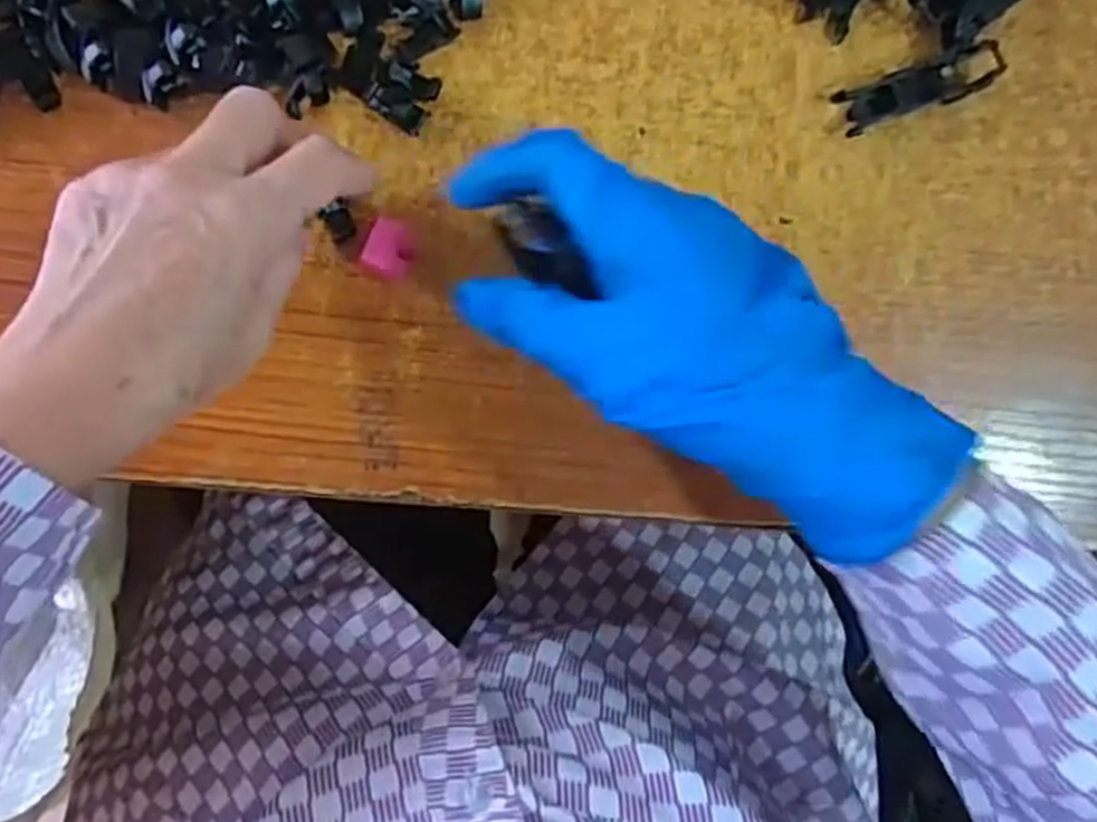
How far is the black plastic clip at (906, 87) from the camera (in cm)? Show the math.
Edges: (842, 114), (1004, 58)
Actual size ≈ 7.3 cm
Size in the image = √((1004 - 842)² + (114 - 58)²) = 171 px
Focal length ≈ 860 px
Depth = focal length · actual size / size in the image = 860 · 7.3 / 171 = 36.7 cm
